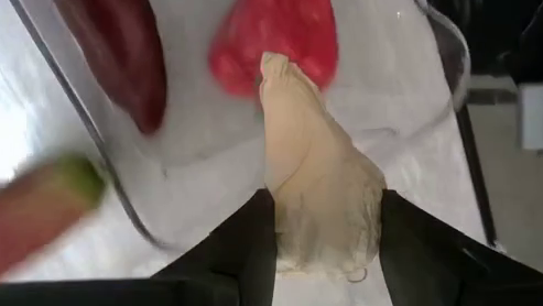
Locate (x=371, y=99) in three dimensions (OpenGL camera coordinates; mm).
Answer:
(80, 43, -278)

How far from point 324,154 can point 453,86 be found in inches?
10.17

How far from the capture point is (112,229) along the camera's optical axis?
218 mm

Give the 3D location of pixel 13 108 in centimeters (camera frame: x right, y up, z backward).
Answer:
(-13.2, 2.3, -19.0)

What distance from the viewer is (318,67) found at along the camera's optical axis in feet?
0.64

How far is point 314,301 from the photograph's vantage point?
0.941 ft

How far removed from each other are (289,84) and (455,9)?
0.846ft

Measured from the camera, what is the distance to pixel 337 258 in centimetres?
10.3

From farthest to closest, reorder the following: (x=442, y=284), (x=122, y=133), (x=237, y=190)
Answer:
(x=237, y=190) > (x=122, y=133) > (x=442, y=284)

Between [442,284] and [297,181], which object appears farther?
[297,181]

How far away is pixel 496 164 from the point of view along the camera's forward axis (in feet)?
1.17

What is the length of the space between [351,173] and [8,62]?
0.18m

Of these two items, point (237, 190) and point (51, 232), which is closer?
point (51, 232)

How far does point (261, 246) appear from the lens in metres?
0.08

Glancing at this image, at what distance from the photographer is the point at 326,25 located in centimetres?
19.3

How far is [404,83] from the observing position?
28.9 centimetres

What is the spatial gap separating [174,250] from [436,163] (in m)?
0.24

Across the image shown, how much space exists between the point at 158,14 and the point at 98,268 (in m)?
0.15

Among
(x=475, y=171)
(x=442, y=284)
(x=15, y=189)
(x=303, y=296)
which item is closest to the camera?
(x=442, y=284)

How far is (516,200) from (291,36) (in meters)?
0.35

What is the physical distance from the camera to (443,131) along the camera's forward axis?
317 millimetres

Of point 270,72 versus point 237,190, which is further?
point 237,190

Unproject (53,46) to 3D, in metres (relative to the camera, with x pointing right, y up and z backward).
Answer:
(-0.114, 0.056, -0.192)
